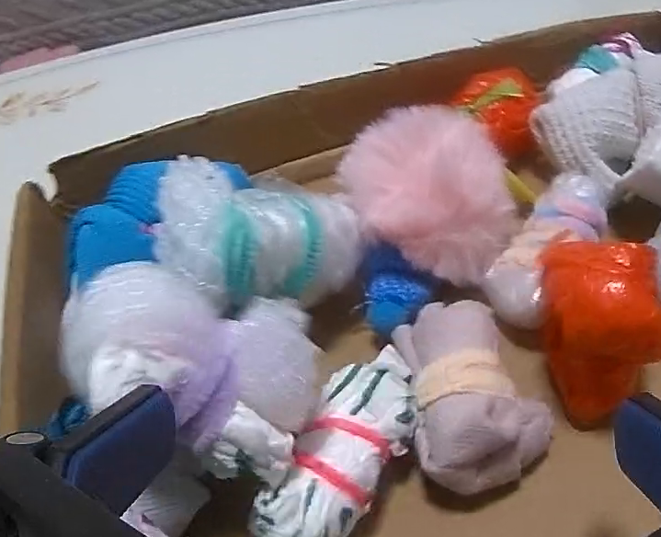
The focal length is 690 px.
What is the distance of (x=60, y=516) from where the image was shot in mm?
81

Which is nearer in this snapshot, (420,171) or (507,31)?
(420,171)

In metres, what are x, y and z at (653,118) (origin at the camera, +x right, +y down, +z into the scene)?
(0.127, -0.060, 0.249)

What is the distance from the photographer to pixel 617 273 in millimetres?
185

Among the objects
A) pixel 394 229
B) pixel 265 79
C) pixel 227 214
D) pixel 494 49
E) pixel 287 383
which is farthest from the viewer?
pixel 265 79

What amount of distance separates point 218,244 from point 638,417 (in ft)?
0.428

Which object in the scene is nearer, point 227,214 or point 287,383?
point 287,383

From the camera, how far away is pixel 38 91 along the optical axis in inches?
18.04

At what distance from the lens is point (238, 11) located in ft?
3.635

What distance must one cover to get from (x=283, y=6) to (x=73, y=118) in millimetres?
778

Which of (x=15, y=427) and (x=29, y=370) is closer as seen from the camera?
(x=15, y=427)

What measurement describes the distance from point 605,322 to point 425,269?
0.078 metres

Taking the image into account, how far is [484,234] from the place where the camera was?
0.240 m

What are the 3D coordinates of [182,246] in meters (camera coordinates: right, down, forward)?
(-0.046, -0.006, 0.210)

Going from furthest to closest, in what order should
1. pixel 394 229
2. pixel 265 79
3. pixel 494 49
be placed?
pixel 265 79 > pixel 494 49 > pixel 394 229

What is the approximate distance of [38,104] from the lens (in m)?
0.441

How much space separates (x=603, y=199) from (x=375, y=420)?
0.123m

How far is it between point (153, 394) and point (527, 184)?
7.87 inches

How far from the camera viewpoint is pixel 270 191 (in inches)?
8.96

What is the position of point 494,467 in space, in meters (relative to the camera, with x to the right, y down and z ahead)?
(0.046, 0.058, 0.190)

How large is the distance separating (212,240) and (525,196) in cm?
13.8

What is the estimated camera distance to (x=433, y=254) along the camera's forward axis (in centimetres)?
23.7

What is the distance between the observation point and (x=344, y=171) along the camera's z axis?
0.813 ft
